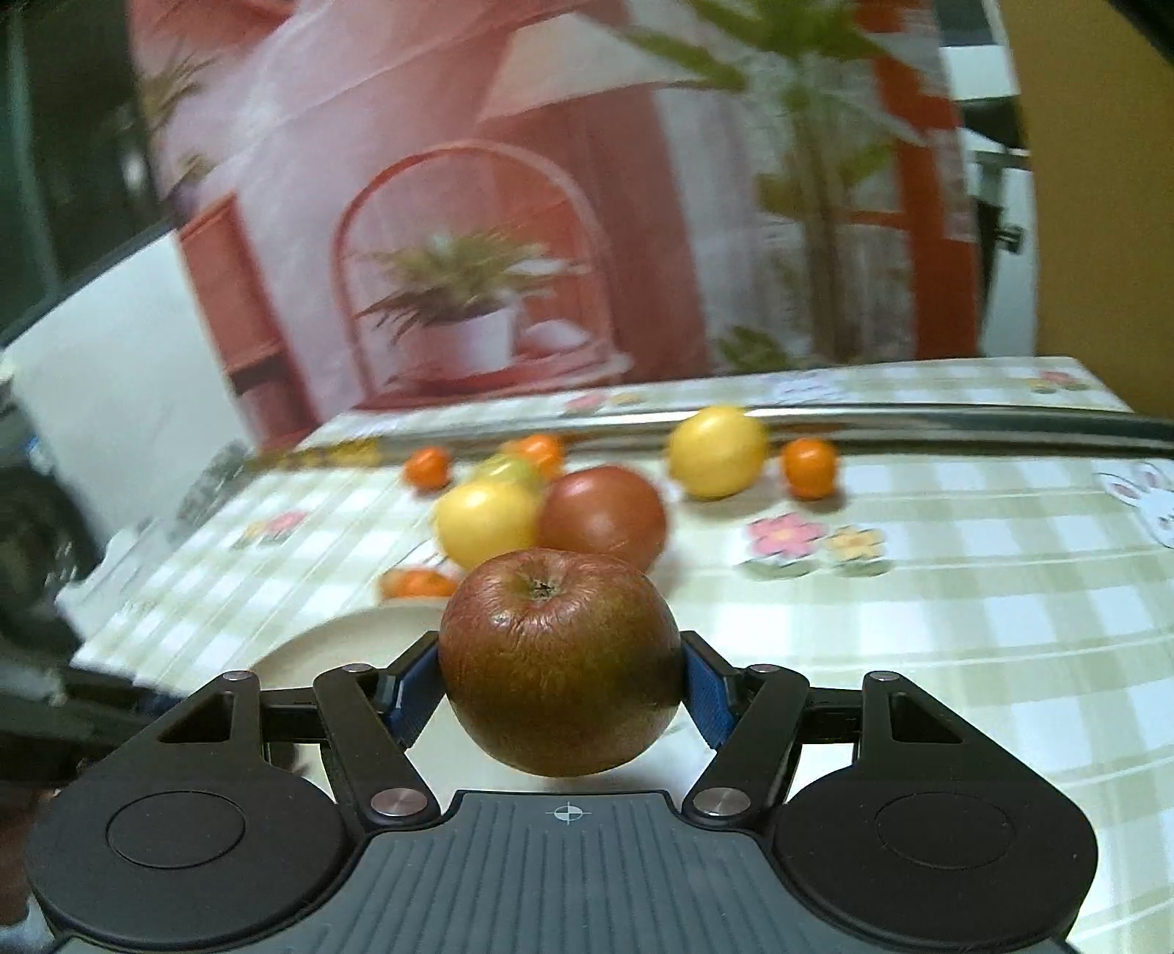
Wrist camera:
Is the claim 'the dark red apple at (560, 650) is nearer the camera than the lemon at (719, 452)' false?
no
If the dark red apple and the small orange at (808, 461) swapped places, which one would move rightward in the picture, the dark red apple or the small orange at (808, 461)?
the dark red apple
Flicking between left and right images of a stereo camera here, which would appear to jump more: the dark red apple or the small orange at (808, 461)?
the dark red apple
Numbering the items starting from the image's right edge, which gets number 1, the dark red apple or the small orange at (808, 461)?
the small orange
